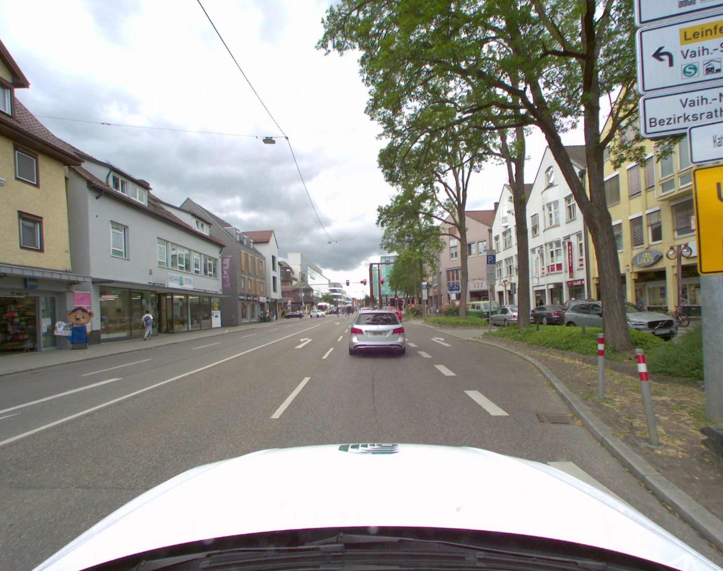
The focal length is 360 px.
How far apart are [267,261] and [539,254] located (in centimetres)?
3593

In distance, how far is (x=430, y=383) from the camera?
23.3 feet

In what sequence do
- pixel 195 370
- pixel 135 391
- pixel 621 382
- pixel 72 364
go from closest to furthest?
1. pixel 621 382
2. pixel 135 391
3. pixel 195 370
4. pixel 72 364

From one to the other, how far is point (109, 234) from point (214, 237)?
1958cm

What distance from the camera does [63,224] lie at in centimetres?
1698

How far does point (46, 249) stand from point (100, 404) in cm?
1429

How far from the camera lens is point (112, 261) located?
20.0 m

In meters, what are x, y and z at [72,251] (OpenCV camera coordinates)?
(-14.43, -1.63, 18.30)

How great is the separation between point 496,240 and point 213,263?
35.0 meters

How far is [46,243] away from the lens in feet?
52.3

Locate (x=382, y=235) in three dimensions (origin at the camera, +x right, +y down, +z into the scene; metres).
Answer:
(2.57, -5.74, 43.69)

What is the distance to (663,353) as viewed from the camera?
6.66 m

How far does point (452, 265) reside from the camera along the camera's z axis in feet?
190

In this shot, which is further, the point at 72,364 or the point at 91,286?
the point at 91,286

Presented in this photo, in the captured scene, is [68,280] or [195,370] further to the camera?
[68,280]

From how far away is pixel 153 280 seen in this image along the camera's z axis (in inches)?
938

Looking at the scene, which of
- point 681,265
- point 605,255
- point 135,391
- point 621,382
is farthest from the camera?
point 681,265

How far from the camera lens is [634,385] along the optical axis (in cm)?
598

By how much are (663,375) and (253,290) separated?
42210 mm

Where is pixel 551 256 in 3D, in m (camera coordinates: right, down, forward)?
(17.55, -2.54, 33.61)

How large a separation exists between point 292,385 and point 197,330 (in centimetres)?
2585

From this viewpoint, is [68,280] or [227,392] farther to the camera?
[68,280]

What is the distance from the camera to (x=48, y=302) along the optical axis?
53.7 feet
